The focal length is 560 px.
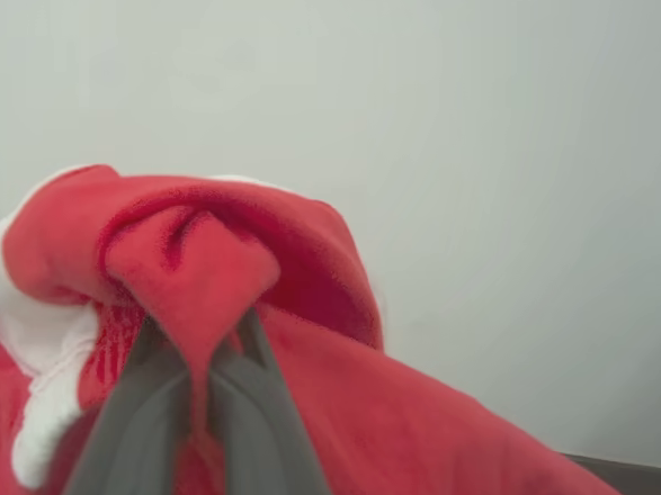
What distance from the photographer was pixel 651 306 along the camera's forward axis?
557 mm

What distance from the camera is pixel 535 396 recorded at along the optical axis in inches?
25.37

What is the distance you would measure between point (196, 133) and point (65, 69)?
0.188m

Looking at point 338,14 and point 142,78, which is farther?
point 142,78

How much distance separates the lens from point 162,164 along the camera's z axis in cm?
64.5

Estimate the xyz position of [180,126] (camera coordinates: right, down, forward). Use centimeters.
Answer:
(-16.9, -14.0, 61.8)

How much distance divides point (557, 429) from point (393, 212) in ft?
1.017

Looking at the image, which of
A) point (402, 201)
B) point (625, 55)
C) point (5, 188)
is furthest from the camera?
point (5, 188)

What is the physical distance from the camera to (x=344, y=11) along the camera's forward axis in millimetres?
512

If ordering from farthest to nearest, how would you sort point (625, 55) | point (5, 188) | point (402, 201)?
point (5, 188)
point (402, 201)
point (625, 55)

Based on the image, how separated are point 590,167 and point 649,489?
38.1 cm

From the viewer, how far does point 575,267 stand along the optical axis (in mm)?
561

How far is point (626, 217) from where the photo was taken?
52.6 cm

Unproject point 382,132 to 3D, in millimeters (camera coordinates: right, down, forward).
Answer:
(48, -111, 554)

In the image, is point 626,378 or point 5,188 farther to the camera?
point 5,188

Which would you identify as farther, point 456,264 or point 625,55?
point 456,264

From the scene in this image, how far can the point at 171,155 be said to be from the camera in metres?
0.642

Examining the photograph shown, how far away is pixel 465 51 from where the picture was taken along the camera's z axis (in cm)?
49.9

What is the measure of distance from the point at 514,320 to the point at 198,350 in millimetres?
565

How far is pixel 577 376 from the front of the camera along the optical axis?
61.6 cm

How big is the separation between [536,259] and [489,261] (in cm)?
4.2

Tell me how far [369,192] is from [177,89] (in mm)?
239

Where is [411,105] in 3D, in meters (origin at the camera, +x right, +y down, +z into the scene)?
(0.073, -0.131, 0.534)
